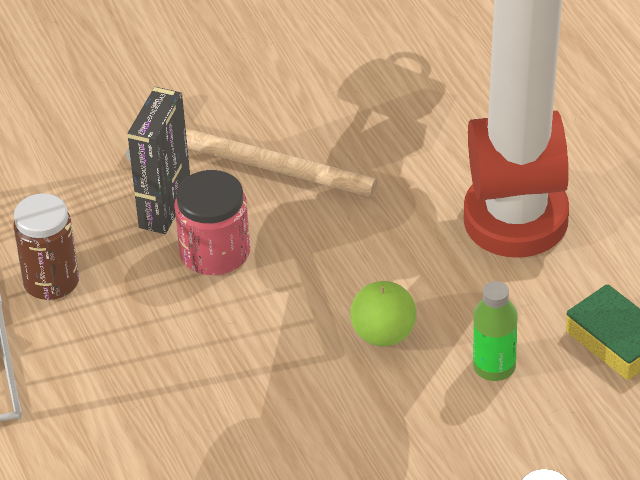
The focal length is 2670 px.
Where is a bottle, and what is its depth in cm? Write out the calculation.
Position in the image: (495, 333)
Edges: (473, 330), (516, 330)
Span in pixels = 516 - 473 = 43 px
Actual span: about 5.0 cm
Depth = focal length * actual span / span in pixels = 2670 * 5.0 / 43 = 310.5 cm
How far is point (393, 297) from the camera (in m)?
3.167
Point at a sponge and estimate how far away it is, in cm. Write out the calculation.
Position in the image: (608, 329)
Edges: (594, 353), (633, 304)
Span in pixels = sqrt((633 - 594)^2 + (353 - 304)^2) = 63 px
Actual span: about 7.7 cm
Depth = focal length * actual span / span in pixels = 2670 * 7.7 / 63 = 326.3 cm
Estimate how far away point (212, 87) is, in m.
3.537
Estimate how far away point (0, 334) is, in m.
3.184
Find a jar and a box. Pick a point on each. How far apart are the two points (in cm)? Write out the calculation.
Jar: pixel (45, 246), depth: about 320.6 cm
Box: pixel (158, 158), depth: about 325.9 cm
Offset across the image: about 17.0 cm
Depth offset = 325.9 - 320.6 = 5.3 cm
Total distance = sqrt(offset across the image^2 + depth offset^2) = sqrt(17.0^2 + 5.3^2) = 17.8 cm
